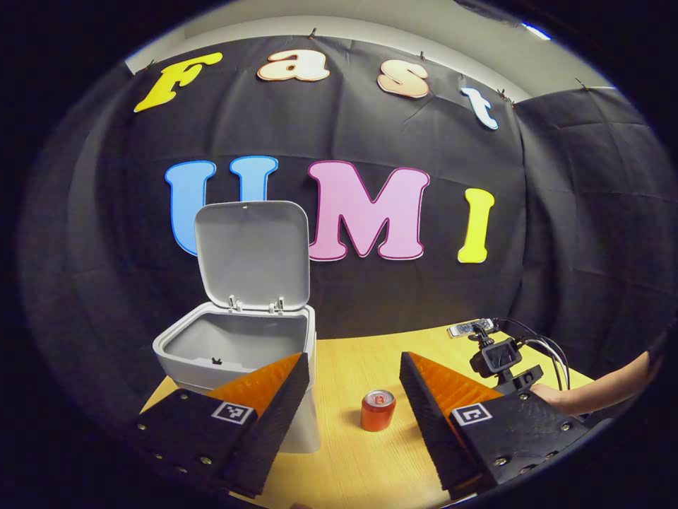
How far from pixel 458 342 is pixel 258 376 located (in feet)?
2.486

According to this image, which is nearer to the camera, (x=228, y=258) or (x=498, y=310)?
(x=228, y=258)

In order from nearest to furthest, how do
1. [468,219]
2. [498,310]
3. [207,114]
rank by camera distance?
1. [207,114]
2. [468,219]
3. [498,310]

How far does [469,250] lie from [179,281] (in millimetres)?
967

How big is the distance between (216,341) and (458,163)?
2.845ft

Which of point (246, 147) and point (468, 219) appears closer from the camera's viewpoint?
point (246, 147)

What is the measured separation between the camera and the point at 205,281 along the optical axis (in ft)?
1.149

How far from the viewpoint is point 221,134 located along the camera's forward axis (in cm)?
49.5

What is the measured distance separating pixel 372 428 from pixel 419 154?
0.818 meters

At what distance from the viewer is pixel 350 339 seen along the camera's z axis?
0.726m

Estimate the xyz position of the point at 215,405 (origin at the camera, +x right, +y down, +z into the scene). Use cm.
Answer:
(-5.3, 7.0, 6.2)

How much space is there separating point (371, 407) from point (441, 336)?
51.2cm

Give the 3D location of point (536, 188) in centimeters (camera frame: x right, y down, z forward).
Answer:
(83.8, -33.7, 65.1)

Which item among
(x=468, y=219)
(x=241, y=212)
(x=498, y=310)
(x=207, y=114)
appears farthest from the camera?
(x=498, y=310)

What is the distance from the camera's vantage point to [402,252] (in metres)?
0.655

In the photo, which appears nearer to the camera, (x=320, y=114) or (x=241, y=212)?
(x=241, y=212)

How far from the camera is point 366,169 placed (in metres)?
0.589

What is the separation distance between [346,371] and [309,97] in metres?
0.907

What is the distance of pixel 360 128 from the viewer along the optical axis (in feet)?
1.845

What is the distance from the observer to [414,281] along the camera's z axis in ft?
2.259

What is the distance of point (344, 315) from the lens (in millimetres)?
689

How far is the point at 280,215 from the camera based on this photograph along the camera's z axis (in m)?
0.331

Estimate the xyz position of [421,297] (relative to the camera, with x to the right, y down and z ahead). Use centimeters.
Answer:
(27.7, 16.2, 70.8)
